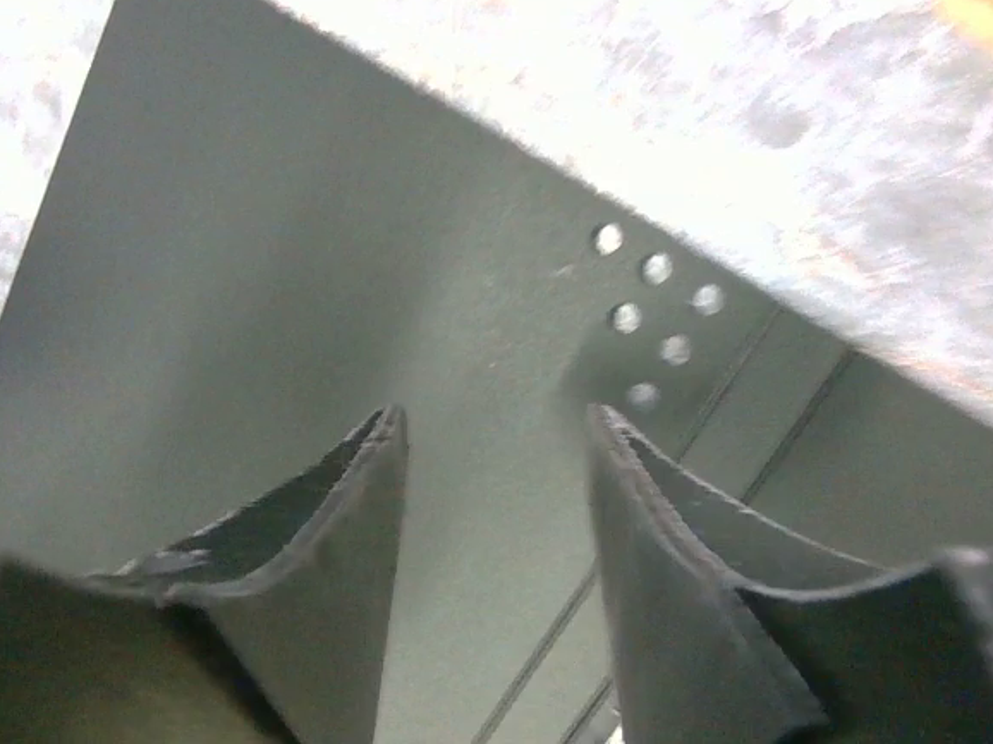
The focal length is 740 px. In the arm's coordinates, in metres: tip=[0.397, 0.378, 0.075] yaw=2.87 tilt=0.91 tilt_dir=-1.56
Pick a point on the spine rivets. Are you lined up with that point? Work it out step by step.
Spine rivets: pixel (626, 318)
Where the gripper would land if lowered straight down: (567, 392)
Gap right in the picture ~ 0.016 m
Gap up in the picture ~ 0.020 m
Picture right, in the arm's axes = (cos(yaw), sin(yaw)) = (cos(2.87), sin(2.87)) = (-0.963, 0.268)
Picture up, in the arm's axes = (-sin(yaw), cos(yaw)) = (-0.268, -0.963)
Move = gap right * picture right + gap up * picture up = 0.016 * (-0.963, 0.268) + 0.020 * (-0.268, -0.963) = (-0.021, -0.015) m
Target = tip + move = (0.397, 0.378) + (-0.021, -0.015) = (0.376, 0.363) m
Distance to move = sqrt((-0.021)**2 + (-0.015)**2) = 0.026 m
Lined up (within 0.02 m)? 0.026 >= 0.02, so no
